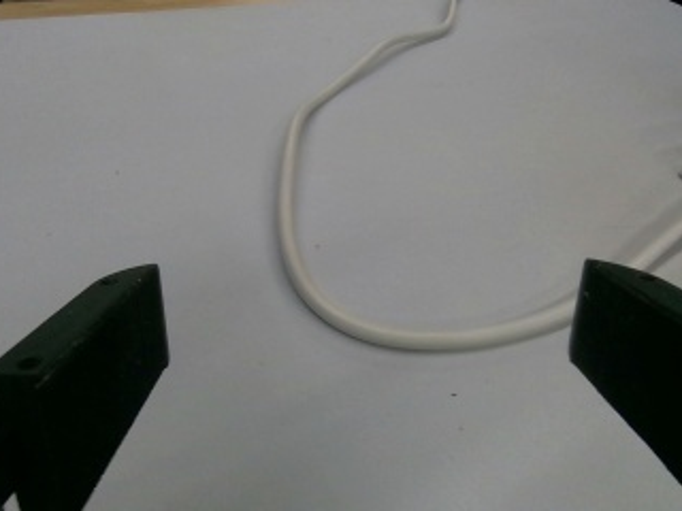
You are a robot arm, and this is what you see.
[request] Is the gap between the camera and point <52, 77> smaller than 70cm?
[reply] Yes.
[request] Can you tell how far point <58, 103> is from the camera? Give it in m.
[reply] 0.28m.
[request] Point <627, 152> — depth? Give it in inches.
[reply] 12in.
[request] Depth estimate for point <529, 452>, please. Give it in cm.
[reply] 17cm.
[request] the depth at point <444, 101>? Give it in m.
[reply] 0.34m.
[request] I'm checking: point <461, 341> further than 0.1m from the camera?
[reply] Yes.
